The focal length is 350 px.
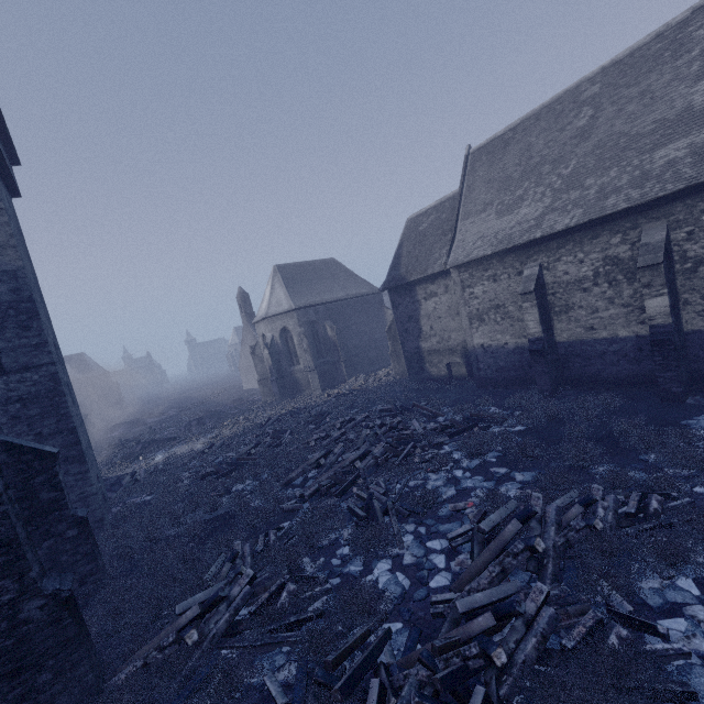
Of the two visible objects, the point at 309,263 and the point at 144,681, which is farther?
the point at 309,263

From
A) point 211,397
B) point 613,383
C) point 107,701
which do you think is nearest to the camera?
point 107,701

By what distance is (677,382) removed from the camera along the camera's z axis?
11.8 metres

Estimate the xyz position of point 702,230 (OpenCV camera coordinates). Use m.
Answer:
(11.24, -3.90, 11.29)

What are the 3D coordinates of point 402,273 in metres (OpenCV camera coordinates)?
(3.31, -5.19, 23.25)

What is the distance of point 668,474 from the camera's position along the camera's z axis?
785 centimetres

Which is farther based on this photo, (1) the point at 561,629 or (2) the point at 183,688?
(2) the point at 183,688

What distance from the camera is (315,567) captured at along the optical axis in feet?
26.4

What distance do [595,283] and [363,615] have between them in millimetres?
14337

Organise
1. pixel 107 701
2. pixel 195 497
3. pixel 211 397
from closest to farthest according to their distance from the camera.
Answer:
1. pixel 107 701
2. pixel 195 497
3. pixel 211 397

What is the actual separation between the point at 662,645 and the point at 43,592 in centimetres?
918

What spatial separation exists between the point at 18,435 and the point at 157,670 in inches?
395

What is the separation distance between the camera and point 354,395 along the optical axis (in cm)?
2545

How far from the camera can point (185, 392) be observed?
72.2m

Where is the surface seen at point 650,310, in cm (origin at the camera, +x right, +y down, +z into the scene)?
(1017, -140, 1198)

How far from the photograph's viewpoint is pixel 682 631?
15.9 ft

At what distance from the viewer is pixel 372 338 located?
34.6 m

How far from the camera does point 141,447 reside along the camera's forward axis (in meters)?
24.8

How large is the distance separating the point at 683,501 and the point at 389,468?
7.35m

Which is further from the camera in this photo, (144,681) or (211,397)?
(211,397)

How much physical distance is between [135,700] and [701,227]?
18518 millimetres

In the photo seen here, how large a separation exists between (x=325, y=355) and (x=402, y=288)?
11.0 m

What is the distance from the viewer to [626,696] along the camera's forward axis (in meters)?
4.16
